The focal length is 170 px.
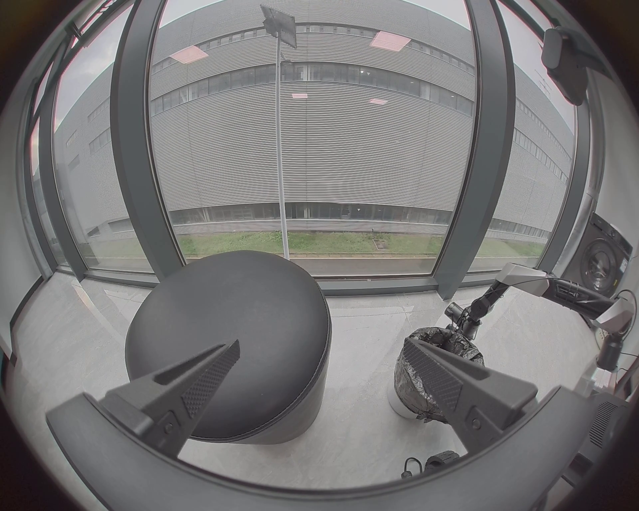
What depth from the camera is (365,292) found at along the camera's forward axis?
2.703ft

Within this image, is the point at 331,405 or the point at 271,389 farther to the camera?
the point at 331,405

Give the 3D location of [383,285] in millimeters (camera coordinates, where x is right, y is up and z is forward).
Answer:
(316, -146, 829)

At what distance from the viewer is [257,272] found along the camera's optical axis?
10.24 inches

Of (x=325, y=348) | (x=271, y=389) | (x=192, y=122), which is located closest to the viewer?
(x=271, y=389)

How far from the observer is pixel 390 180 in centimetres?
61.6

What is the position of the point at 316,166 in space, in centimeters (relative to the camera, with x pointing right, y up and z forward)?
(-1.7, 32.7, 58.3)

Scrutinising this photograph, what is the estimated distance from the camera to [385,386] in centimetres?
46.8

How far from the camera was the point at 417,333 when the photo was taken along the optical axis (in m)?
0.39

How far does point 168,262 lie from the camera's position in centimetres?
63.0

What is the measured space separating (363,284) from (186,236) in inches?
35.26

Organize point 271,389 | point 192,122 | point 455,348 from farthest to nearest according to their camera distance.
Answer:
1. point 192,122
2. point 455,348
3. point 271,389

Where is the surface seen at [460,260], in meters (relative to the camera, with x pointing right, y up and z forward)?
(0.645, -0.016, 0.664)

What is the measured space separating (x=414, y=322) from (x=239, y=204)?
90.3cm

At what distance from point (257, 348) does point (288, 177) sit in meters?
0.59

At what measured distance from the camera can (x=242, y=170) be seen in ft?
1.88

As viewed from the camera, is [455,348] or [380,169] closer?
[455,348]

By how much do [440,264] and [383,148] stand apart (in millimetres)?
644

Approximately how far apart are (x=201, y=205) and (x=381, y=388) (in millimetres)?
976

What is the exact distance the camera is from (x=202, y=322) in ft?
0.59

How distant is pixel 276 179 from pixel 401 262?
70.4 centimetres

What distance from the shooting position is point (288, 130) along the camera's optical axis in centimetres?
50.6

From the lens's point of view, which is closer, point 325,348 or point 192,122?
point 325,348
